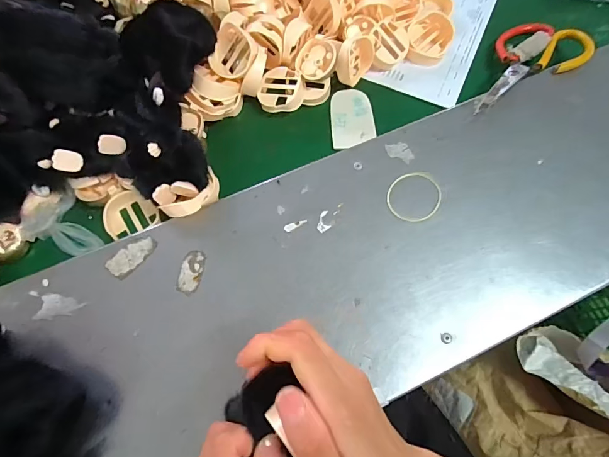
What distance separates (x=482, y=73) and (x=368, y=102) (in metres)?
0.163

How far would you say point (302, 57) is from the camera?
0.439 m

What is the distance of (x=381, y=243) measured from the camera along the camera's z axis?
0.371 m

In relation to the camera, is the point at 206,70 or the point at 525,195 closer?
the point at 525,195

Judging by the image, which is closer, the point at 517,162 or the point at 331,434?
the point at 331,434

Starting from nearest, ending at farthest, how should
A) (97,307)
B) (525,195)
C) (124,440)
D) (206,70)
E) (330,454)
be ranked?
(330,454) < (124,440) < (97,307) < (525,195) < (206,70)

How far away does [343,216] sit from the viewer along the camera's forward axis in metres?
0.383

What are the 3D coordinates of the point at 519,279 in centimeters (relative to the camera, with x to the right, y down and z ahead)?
(20.8, 4.9, 36.3)

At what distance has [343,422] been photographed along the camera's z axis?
0.701ft

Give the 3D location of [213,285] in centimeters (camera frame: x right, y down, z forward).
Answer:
(-8.6, 5.4, 35.8)

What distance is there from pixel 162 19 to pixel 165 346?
1.019 feet

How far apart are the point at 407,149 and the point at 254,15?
0.815 feet

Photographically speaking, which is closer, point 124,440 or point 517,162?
point 124,440

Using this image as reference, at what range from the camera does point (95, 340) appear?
1.110 feet

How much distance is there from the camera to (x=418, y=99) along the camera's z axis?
47.0 centimetres

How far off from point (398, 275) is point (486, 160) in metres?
0.161

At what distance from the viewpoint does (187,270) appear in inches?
14.27

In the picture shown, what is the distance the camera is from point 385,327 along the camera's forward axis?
34.7cm

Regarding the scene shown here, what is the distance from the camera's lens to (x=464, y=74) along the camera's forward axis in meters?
0.482

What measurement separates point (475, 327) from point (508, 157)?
0.608 feet

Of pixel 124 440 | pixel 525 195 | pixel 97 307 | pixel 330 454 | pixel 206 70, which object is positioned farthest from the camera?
pixel 206 70

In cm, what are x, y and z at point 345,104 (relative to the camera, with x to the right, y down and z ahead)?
(5.0, -15.1, 45.7)

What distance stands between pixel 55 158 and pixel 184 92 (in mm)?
144
